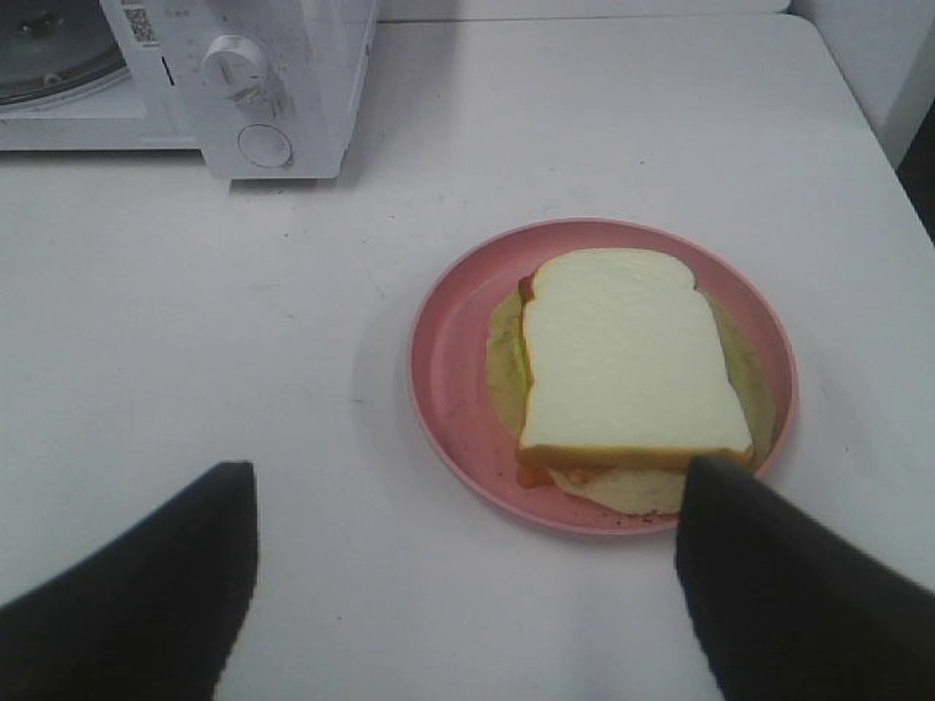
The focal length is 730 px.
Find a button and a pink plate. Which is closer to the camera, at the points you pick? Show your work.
Button: at (265, 145), depth ≈ 50.1 cm
Pink plate: at (462, 427), depth ≈ 40.3 cm
Comparison: 40.3 < 50.1
Answer: pink plate
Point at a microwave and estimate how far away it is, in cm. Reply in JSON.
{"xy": [244, 81], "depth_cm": 44.5}
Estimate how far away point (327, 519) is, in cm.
37.6
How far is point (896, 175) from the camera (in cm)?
53.4
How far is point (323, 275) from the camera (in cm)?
48.6
